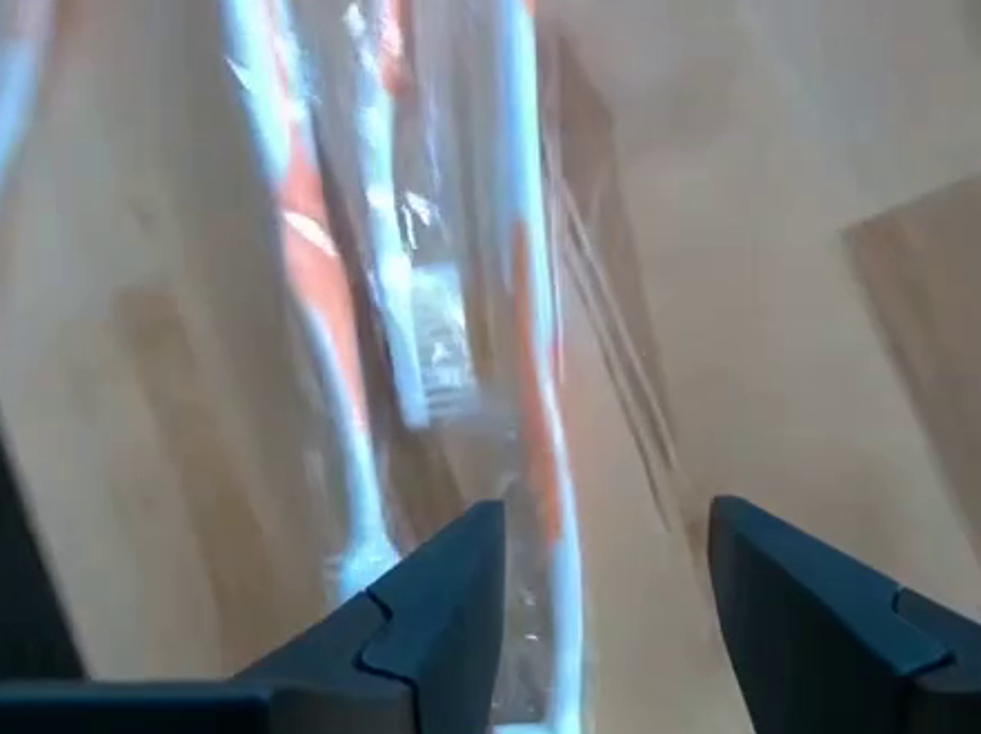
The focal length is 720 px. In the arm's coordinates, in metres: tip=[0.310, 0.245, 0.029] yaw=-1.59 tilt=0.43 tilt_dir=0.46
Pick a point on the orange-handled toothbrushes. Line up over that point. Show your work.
Orange-handled toothbrushes: pixel (534, 423)
Where the gripper would land: (639, 496)
Offset right in the image ≈ -0.020 m
Offset up in the image ≈ 0.014 m
Image right, in the arm's axes = (cos(yaw), sin(yaw)) = (cos(-1.59), sin(-1.59)) = (-0.019, -1.000)
Image up, in the arm's axes = (-sin(yaw), cos(yaw)) = (1.000, -0.019)
Move = offset right * image right + offset up * image up = -0.020 * (-0.019, -1.000) + 0.014 * (1.000, -0.019) = (0.014, 0.020) m
New position = tip + move = (0.310, 0.245) + (0.014, 0.020) = (0.324, 0.265) m
Length of the move = sqrt(0.014^2 + 0.020^2) = 0.024 m
Already lined up (within 0.02 m)? 0.024 >= 0.02, so no
